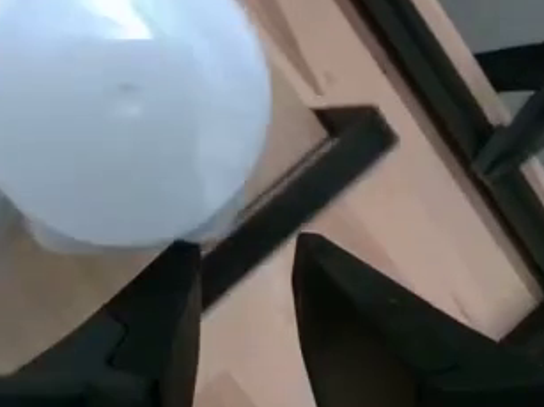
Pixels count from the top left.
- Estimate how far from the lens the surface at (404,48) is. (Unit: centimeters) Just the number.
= 33.4
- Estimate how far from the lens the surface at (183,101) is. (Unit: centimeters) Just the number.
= 7.8
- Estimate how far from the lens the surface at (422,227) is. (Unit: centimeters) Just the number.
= 35.4
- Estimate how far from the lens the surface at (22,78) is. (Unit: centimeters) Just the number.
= 7.3
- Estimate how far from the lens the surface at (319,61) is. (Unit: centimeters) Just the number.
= 32.4
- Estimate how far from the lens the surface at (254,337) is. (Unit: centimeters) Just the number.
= 32.8
